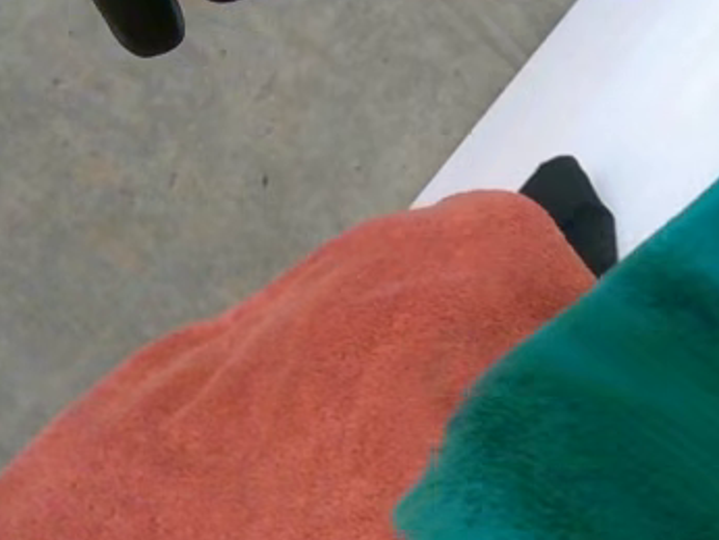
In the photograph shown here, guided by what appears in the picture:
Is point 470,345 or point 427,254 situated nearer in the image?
point 470,345

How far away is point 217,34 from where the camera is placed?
59.8 cm

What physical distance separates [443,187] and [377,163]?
64 millimetres

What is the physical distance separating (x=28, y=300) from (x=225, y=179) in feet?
0.525

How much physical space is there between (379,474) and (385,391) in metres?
0.034

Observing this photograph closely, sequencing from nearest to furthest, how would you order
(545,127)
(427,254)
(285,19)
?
(427,254) < (545,127) < (285,19)

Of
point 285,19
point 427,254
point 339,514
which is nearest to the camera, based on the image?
point 339,514

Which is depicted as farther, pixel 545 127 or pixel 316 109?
pixel 316 109

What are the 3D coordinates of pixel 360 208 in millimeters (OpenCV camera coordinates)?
(2, -49, 645)

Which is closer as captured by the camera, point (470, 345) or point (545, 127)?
point (470, 345)

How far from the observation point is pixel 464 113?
25.45 inches

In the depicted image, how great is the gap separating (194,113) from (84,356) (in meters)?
0.194

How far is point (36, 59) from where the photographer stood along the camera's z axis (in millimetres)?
579

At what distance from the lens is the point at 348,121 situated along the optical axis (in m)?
0.630

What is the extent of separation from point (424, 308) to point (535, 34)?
1.312ft

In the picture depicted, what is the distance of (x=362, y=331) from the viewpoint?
335 mm

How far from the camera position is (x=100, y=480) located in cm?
36.2

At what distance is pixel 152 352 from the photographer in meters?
0.421

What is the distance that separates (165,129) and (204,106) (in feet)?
0.106

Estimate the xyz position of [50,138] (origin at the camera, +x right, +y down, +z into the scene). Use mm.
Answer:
(-210, -92, 591)

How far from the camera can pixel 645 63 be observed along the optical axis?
0.442 m

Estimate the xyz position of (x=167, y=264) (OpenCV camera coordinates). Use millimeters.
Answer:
(-139, -5, 624)

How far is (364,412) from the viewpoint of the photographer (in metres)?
0.308
